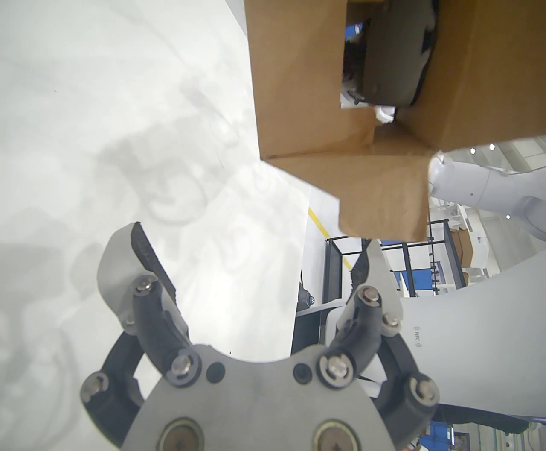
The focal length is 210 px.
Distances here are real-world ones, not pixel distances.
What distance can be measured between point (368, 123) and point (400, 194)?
3.3 cm

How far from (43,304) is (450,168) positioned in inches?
25.30

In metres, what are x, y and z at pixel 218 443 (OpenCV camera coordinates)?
(-0.010, 0.049, 0.043)

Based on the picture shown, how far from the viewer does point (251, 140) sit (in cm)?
39.2

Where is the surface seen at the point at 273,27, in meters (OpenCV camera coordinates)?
(0.005, -0.075, 0.072)

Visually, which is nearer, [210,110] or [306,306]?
[210,110]

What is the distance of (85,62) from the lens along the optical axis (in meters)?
0.174

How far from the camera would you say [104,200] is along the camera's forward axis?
0.175m

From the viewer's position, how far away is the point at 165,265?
0.211 metres

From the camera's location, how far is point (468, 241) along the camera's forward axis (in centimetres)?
148.3

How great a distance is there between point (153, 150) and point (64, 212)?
10.8cm

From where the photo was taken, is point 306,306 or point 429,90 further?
point 306,306

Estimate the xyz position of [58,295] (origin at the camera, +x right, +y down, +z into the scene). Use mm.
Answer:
(-147, 48, 138)

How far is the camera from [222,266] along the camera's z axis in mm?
279

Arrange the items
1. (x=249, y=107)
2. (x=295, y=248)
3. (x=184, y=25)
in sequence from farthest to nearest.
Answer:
(x=295, y=248), (x=249, y=107), (x=184, y=25)

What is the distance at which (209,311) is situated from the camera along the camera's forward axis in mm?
248

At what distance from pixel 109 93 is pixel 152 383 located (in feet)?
0.918

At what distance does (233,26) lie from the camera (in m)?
0.409

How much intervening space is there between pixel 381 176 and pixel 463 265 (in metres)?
2.039

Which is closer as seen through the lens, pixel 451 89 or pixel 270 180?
pixel 451 89

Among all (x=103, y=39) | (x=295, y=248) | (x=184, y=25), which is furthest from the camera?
(x=295, y=248)

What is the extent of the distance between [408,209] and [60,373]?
23.5 cm

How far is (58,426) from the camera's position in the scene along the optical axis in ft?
0.386
